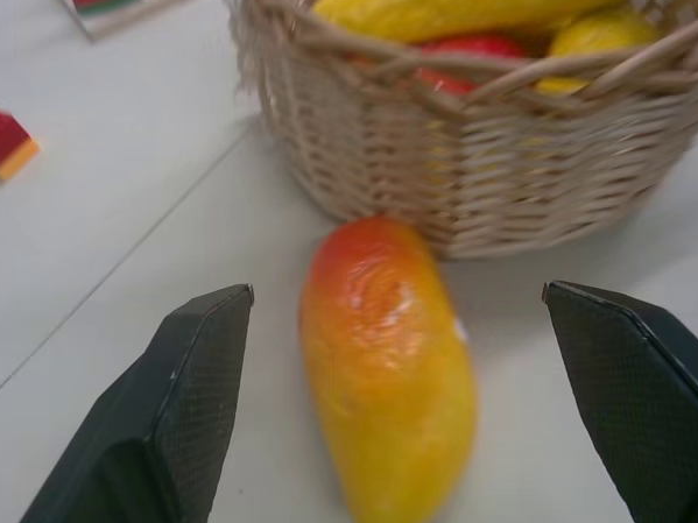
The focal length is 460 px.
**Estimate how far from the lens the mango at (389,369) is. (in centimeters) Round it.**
14 cm

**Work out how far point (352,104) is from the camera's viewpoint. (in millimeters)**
161 mm

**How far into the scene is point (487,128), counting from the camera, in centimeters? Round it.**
14 cm

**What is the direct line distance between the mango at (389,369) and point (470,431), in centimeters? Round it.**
3 cm

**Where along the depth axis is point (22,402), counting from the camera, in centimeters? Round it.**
20 cm

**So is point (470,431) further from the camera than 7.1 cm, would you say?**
yes

